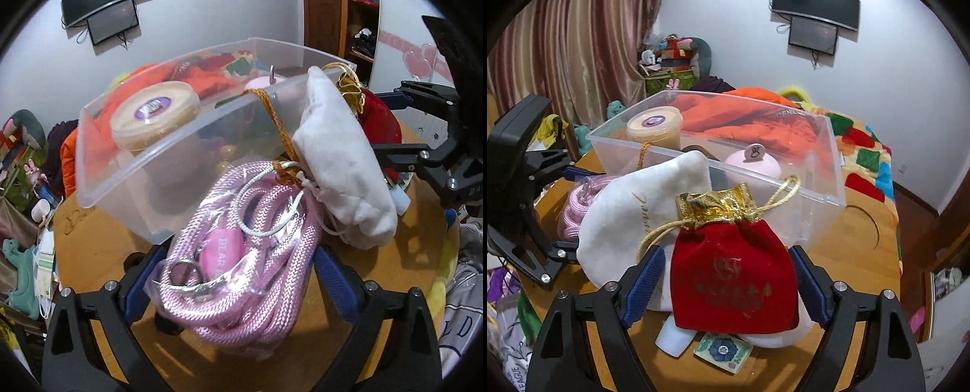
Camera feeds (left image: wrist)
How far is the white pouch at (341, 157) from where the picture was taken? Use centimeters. 7.1 cm
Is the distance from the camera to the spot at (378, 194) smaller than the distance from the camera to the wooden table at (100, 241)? yes
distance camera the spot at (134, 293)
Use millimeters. 65 mm
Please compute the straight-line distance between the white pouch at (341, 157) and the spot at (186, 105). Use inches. 3.8 in
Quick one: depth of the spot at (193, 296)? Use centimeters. 8.1 cm
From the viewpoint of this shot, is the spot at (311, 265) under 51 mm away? no
